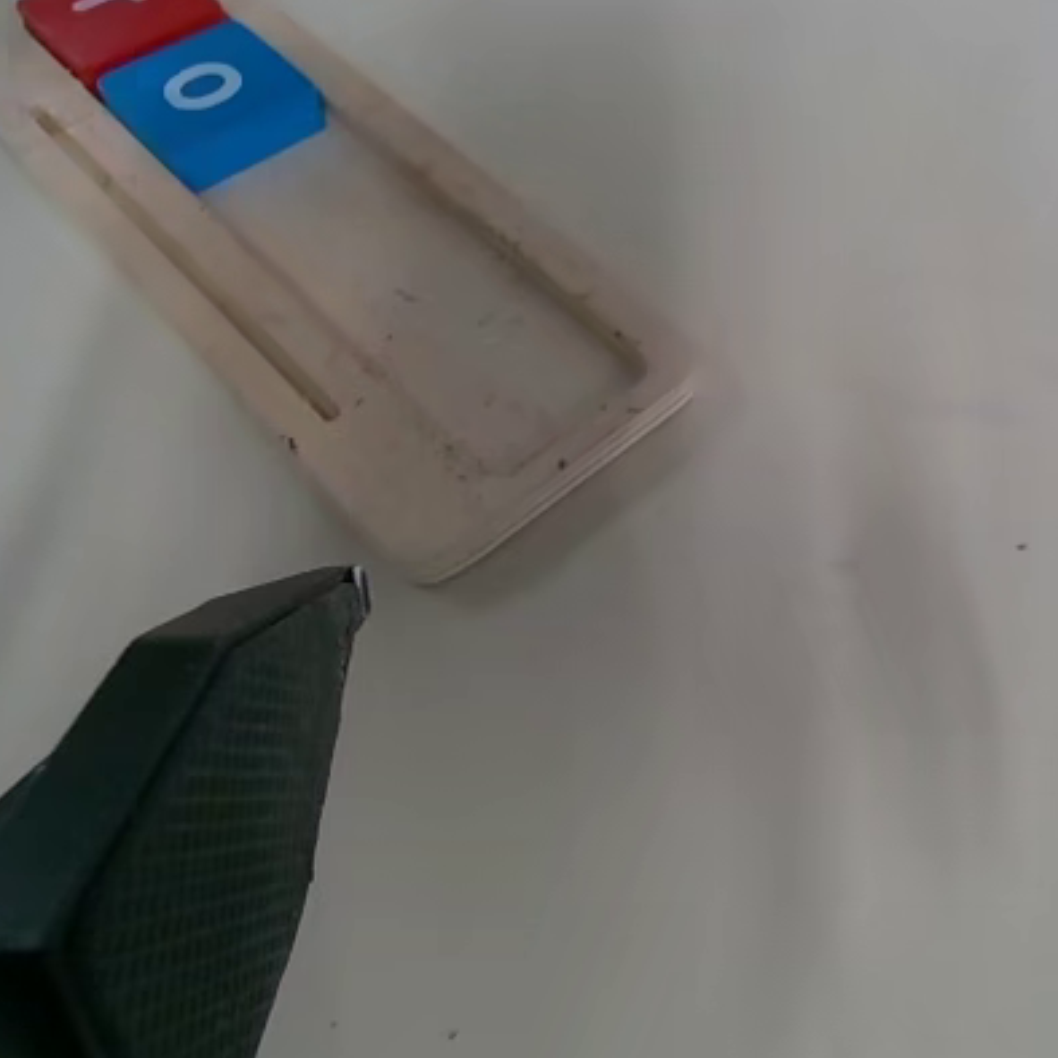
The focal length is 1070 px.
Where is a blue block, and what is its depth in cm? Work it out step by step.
Position in the image: (216, 103)
Endpoints: (140, 139), (289, 65)
Span in pixels = √((289 - 140)² + (139 - 65)²) = 166 px
True span ≈ 3.4 cm
Depth = focal length × true span / span in pixels = 1070 × 3.4 / 166 = 21.9 cm
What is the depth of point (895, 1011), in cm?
12.5
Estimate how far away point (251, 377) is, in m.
0.185
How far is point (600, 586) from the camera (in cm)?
15.9
